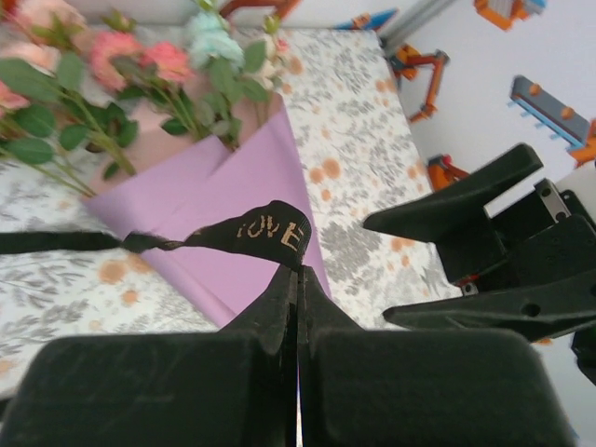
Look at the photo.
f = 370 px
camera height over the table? 504 mm
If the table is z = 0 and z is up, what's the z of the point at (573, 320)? 412 mm
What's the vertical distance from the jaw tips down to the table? 378 mm
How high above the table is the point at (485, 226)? 358 mm
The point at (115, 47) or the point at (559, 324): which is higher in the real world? the point at (559, 324)
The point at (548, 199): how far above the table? 398 mm
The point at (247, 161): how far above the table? 63 mm
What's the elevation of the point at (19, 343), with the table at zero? 0 mm
